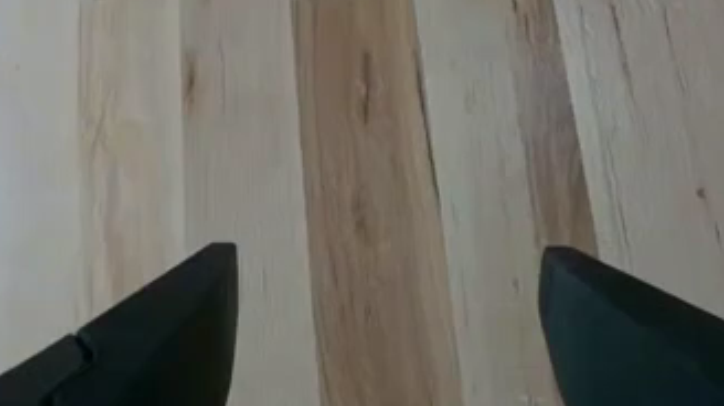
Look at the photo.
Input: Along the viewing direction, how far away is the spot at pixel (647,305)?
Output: 8.6 centimetres
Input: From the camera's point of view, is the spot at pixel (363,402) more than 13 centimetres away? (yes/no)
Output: yes
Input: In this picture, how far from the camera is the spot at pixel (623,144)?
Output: 21.6 centimetres
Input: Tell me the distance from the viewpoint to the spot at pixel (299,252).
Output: 23.3 centimetres
